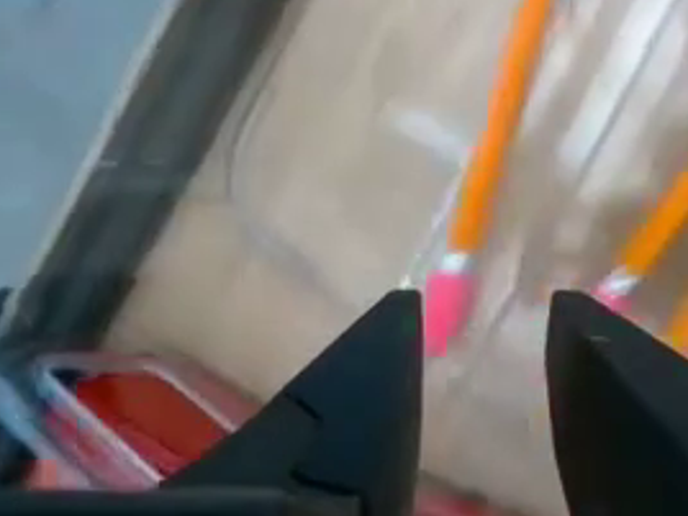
closest to lens, the point at (x=139, y=237) or the point at (x=530, y=255)	the point at (x=530, y=255)
closest to lens, the point at (x=198, y=327) or the point at (x=496, y=327)	the point at (x=496, y=327)
closest to lens, the point at (x=673, y=340) or the point at (x=188, y=247)	the point at (x=673, y=340)
the point at (x=663, y=229) depth value	0.202 metres
the point at (x=496, y=327) / the point at (x=188, y=247) distance	0.100 metres
